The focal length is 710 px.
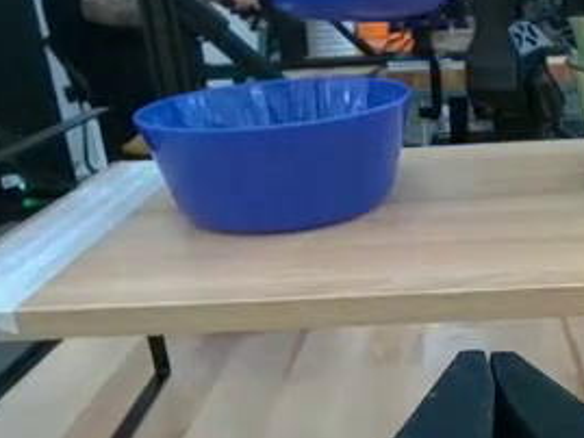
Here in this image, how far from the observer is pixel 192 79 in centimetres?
75.8

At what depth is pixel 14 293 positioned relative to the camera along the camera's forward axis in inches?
10.44

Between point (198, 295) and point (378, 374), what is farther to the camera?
point (378, 374)

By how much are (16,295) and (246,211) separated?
0.09 m

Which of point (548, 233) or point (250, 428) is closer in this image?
point (548, 233)

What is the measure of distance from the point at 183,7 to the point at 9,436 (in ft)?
1.45

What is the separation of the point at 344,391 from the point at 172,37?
0.44m

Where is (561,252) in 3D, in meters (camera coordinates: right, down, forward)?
(0.094, 0.011, 0.236)

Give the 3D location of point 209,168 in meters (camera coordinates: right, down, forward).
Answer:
(-0.030, -0.019, 0.287)

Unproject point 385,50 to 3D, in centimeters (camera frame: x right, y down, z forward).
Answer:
(23.1, -40.7, 173.4)

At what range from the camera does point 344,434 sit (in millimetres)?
390

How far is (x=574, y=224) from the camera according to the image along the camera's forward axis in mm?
258

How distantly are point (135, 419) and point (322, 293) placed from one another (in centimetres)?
24.9

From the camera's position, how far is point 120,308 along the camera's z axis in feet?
0.80

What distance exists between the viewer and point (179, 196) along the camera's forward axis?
30.8cm

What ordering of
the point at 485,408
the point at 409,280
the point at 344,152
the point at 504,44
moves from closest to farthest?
the point at 485,408 → the point at 409,280 → the point at 344,152 → the point at 504,44

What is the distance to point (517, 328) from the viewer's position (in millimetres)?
458

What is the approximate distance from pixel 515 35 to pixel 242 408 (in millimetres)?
438

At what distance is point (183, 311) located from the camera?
0.24 metres

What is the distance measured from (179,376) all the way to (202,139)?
241 mm

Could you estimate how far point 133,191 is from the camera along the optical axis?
375mm

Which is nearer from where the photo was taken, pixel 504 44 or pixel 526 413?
pixel 526 413

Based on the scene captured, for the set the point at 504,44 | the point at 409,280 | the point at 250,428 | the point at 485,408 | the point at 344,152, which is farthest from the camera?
the point at 504,44
